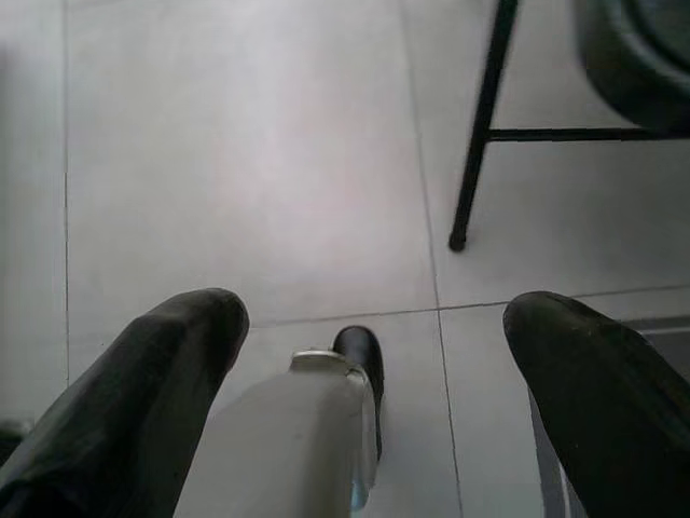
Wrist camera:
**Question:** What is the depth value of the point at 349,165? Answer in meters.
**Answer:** Approximately 0.643 meters.

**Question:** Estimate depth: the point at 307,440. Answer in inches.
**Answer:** 7.0 inches.

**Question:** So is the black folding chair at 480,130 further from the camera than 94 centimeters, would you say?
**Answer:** No

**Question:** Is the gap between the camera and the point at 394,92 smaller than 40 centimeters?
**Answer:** No

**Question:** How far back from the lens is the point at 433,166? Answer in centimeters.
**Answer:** 62.5 centimeters from the camera.

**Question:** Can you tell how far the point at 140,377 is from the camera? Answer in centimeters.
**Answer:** About 6.3 centimeters.

